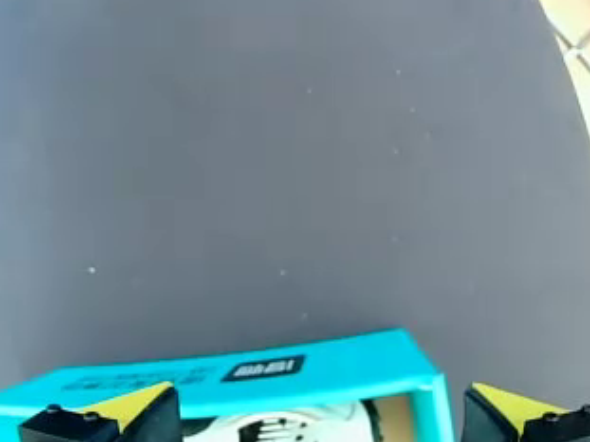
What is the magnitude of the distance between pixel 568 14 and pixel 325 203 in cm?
138.0

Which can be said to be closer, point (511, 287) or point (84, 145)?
point (511, 287)

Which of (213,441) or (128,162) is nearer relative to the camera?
(213,441)

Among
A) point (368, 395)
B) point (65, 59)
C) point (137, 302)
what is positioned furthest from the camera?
point (65, 59)

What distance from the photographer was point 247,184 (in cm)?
35.8

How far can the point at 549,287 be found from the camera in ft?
1.03

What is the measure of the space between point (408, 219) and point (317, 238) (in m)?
0.08

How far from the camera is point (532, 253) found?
1.048 ft

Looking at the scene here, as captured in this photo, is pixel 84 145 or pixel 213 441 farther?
pixel 84 145

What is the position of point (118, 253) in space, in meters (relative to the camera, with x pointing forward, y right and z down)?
(0.369, -0.174, 0.030)

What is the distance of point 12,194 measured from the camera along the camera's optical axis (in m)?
0.40

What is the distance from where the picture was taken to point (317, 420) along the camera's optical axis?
239 mm

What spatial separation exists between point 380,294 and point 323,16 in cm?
27.5

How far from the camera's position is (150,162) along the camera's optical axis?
0.37 m

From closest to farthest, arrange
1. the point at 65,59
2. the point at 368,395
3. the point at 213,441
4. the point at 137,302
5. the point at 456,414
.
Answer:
1. the point at 368,395
2. the point at 213,441
3. the point at 456,414
4. the point at 137,302
5. the point at 65,59

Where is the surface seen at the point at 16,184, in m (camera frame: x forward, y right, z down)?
(0.397, -0.336, -0.047)

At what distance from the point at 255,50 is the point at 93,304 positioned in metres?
0.30

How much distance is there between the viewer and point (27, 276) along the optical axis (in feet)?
1.26

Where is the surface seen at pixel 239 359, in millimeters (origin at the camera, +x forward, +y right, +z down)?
(315, -46, 113)

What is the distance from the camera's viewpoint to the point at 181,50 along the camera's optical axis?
381 millimetres

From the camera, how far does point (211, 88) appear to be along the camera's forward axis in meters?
0.37

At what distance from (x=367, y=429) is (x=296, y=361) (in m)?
0.07

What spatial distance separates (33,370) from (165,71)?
36.8 centimetres
